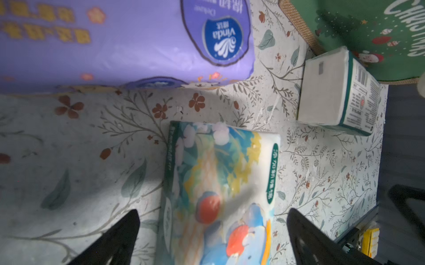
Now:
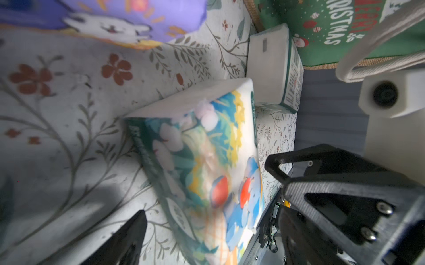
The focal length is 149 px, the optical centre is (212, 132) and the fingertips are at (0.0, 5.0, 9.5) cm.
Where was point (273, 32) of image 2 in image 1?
[330, 55]
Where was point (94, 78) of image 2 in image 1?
[185, 108]
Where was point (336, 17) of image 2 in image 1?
[418, 28]
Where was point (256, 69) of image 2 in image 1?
[311, 91]
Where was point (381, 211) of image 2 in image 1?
out of view
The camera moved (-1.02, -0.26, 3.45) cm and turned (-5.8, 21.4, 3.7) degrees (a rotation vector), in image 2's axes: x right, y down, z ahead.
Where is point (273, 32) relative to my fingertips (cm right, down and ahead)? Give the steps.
Same point in image 1: (330, 55)
Lens distortion: small
With the camera's turn undone = (330, 55) rotated by (5.8, -21.4, -3.7) degrees = (257, 46)
Parallax in x = 257 - 273 = -16 px
Pixels from centre = 257 - 212 = 45 px
Depth = (focal length · move right - pixels from centre · move ahead) / parallax = (149 · (-1.02) - 45 · 3.45) / (-16) = (-151.98 - 155.25) / (-16) = -307.23 / (-16) = 19.2 cm
Right of the camera ≈ 7.8 cm
Down from the camera ≈ -12.1 cm
From the fingertips = (right, down, depth) - fingertips = (7.8, -12.1, 19.2) - (0.0, 5.0, 9.5) = (7.8, -17.1, 9.7) cm
If I closed now, would that point be between the fingertips? no
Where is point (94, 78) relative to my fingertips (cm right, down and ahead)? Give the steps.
Same point in image 1: (185, 108)
Lens distortion: small
With the camera's turn undone = (185, 108) rotated by (5.8, -21.4, -3.7) degrees = (116, 91)
Parallax in x = 116 - 94 = 22 px
Pixels from centre = 116 - 212 = -96 px
Depth = (focal length · move right - pixels from centre · move ahead) / parallax = (149 · (-1.02) - (-96) · 3.45) / 22 = (-151.98 - (-331.2)) / 22 = 179.22 / 22 = 8.1 cm
Right of the camera ≈ -6.4 cm
Down from the camera ≈ -2.8 cm
From the fingertips = (right, down, depth) - fingertips = (-6.4, -2.8, 8.1) - (0.0, 5.0, 9.5) = (-6.4, -7.8, -1.4) cm
If I closed now, would that point be between the fingertips? no
